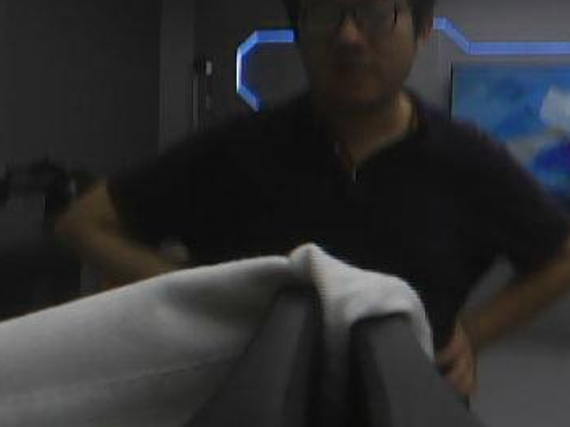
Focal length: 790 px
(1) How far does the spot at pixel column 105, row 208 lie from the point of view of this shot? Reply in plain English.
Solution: Looks like 129 cm.
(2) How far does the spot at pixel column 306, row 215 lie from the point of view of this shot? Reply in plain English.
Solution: Looks like 120 cm.
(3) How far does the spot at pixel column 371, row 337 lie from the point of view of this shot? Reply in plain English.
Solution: Looks like 10 cm.
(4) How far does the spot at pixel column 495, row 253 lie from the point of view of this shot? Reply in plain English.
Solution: Looks like 125 cm.
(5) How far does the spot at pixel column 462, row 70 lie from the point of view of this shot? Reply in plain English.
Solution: Looks like 489 cm.
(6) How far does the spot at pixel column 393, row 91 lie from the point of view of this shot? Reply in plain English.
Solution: Looks like 113 cm.
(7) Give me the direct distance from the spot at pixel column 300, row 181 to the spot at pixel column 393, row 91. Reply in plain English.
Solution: It's about 20 cm.
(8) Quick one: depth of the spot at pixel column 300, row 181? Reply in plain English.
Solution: About 121 cm.
